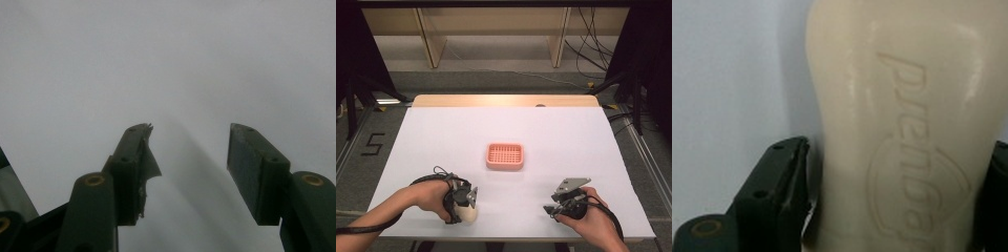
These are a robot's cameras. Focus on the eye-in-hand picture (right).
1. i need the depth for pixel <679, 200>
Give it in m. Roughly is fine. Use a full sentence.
In camera coordinates, pixel <679, 200> has a depth of 0.11 meters.
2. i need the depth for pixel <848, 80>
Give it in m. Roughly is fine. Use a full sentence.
In camera coordinates, pixel <848, 80> has a depth of 0.07 meters.
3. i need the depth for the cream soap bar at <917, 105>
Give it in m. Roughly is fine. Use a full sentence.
In camera coordinates, the cream soap bar at <917, 105> has a depth of 0.07 meters.
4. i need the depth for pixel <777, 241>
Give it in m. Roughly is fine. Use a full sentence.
In camera coordinates, pixel <777, 241> has a depth of 0.07 meters.
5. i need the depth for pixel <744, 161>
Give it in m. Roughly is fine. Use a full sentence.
In camera coordinates, pixel <744, 161> has a depth of 0.11 meters.
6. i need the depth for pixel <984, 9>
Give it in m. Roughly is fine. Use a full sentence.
In camera coordinates, pixel <984, 9> has a depth of 0.06 meters.
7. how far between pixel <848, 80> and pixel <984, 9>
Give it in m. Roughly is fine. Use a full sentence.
The straight-line distance between pixel <848, 80> and pixel <984, 9> is 0.03 meters.
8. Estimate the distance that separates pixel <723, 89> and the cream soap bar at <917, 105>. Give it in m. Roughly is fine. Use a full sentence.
The distance from pixel <723, 89> to the cream soap bar at <917, 105> is 0.06 meters.
